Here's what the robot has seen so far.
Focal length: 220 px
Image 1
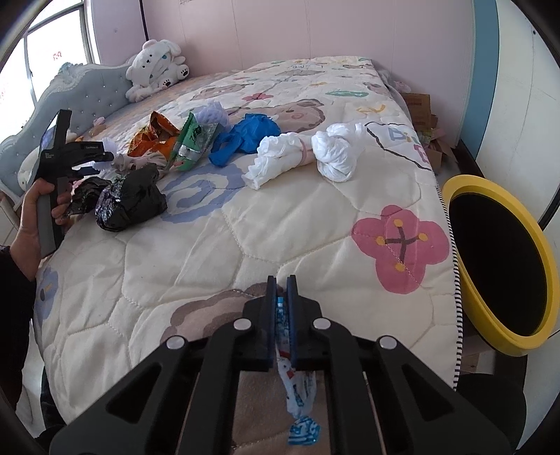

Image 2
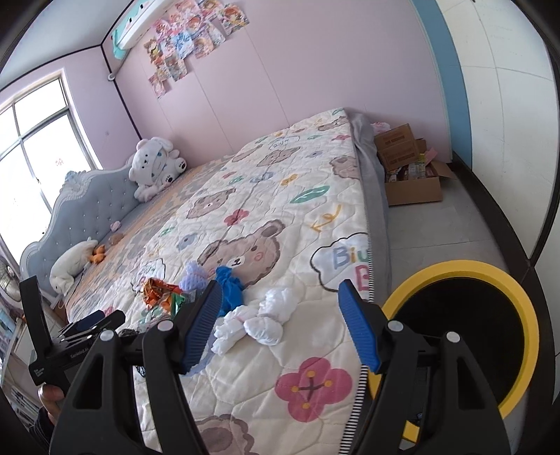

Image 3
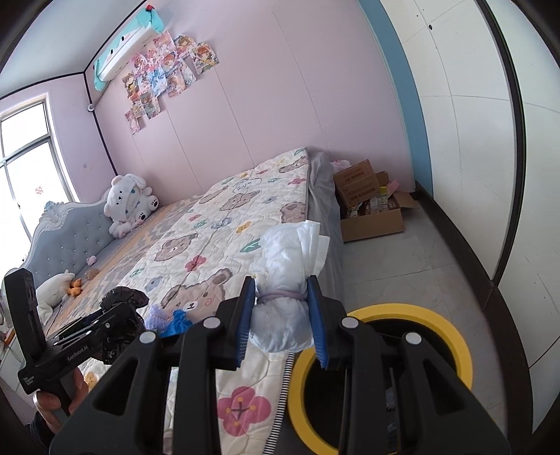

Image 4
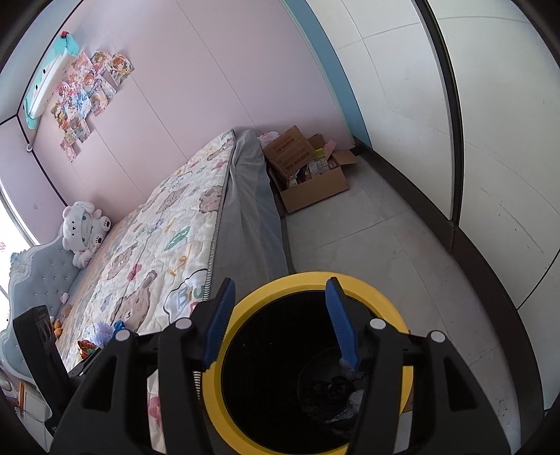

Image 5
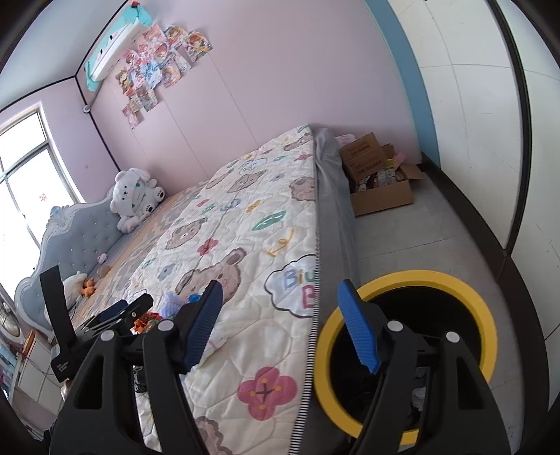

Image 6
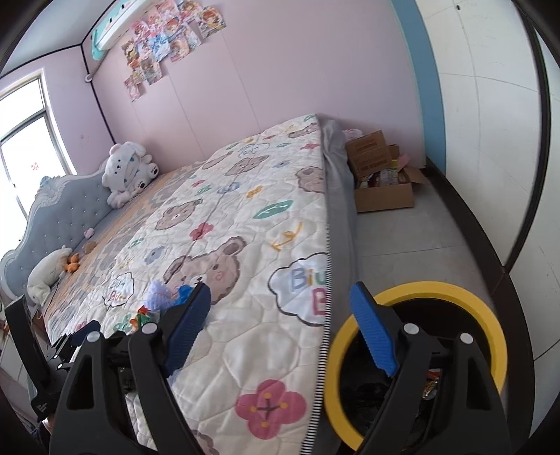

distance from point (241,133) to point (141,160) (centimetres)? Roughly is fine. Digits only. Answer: 116
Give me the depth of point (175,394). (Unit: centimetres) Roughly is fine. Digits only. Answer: 21
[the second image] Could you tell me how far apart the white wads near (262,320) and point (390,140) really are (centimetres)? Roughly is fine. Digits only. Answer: 130
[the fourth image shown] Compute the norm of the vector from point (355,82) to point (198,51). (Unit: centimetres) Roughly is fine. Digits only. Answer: 108
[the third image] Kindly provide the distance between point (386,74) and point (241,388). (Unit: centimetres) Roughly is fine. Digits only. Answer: 173
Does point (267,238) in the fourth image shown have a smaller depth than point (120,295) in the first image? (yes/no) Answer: No.
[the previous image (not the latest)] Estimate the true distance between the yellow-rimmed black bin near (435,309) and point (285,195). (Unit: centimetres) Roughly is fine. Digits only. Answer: 54
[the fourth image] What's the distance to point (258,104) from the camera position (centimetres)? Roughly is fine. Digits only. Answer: 132
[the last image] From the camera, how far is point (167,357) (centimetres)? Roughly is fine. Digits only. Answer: 6
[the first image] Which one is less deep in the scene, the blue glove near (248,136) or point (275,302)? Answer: point (275,302)
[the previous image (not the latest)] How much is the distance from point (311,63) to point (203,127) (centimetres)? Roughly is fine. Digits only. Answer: 102
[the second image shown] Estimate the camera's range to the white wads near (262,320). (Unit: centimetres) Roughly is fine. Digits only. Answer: 25
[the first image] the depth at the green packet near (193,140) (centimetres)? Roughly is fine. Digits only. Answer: 23
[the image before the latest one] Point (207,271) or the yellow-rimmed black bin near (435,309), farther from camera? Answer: point (207,271)
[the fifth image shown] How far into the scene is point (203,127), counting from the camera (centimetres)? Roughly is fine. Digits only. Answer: 161
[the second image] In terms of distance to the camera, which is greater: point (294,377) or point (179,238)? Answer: point (179,238)
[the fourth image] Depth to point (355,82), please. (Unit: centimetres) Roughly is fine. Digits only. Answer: 83
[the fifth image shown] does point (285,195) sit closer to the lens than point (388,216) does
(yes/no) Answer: Yes.
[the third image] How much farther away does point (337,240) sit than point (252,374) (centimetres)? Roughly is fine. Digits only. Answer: 61
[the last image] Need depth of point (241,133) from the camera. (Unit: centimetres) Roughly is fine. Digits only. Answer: 159
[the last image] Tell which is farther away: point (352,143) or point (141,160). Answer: point (141,160)
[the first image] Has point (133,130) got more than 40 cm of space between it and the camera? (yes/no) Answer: Yes.
